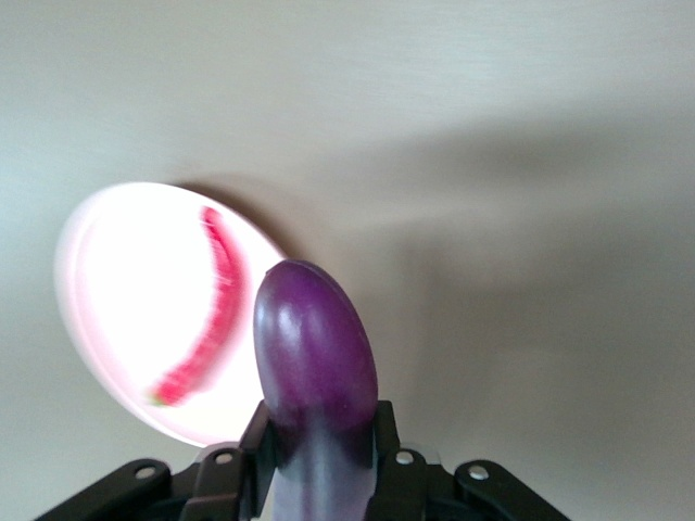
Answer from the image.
Query: The glossy purple eggplant at <316, 352> — depth in millimeters?
Result: 127 mm
Query: Find the depth of the spot at pixel <667, 432>. [millimeters]
Result: 232 mm
Query: Identify whichever of the spot at pixel <193, 331> and the spot at pixel <614, 255> lies farther from the camera.
Result: the spot at pixel <193, 331>
Query: From where this photo was taken, how far away is the spot at pixel <26, 414> in millimeters?
Result: 421 mm
